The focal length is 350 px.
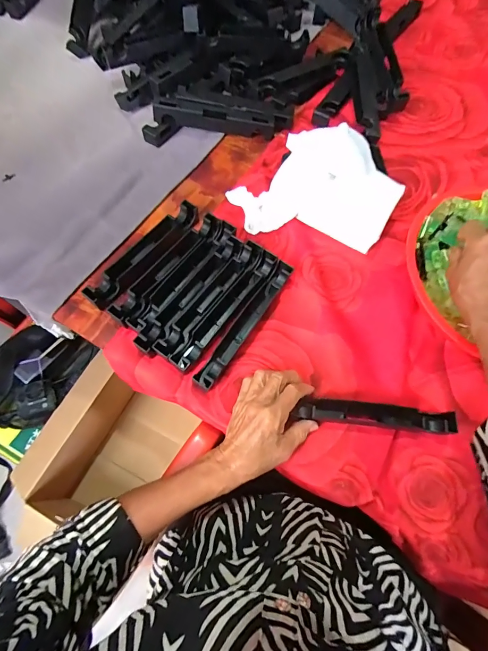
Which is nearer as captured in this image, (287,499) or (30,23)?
(287,499)

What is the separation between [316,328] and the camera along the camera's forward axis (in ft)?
1.482

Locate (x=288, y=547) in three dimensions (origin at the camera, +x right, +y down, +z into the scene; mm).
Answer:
(46, 228, 357)

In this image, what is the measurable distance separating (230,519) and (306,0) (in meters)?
0.945

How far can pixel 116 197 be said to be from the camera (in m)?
0.537

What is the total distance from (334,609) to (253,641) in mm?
95

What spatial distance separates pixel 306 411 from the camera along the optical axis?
399mm

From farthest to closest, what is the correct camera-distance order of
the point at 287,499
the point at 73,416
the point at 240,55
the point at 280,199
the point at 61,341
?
the point at 61,341
the point at 73,416
the point at 240,55
the point at 280,199
the point at 287,499

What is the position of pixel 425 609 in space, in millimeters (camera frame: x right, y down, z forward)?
(207, 324, 395)

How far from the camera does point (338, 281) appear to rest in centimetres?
48.1

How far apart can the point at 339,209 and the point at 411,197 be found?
15.4 cm

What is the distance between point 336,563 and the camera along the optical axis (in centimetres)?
34.3

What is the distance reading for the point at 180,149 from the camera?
22.83 inches

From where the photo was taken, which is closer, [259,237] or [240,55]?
[259,237]

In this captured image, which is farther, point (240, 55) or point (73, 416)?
point (73, 416)

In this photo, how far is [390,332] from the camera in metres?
0.448

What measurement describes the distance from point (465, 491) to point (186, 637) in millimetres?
334

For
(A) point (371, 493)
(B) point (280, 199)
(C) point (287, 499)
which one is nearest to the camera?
(A) point (371, 493)

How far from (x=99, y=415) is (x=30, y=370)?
0.201m

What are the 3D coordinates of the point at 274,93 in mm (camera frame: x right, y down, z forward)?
(52, -396, 592)

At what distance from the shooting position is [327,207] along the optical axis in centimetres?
48.8

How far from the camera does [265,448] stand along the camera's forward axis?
13.97 inches

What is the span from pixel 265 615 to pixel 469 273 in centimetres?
36.0
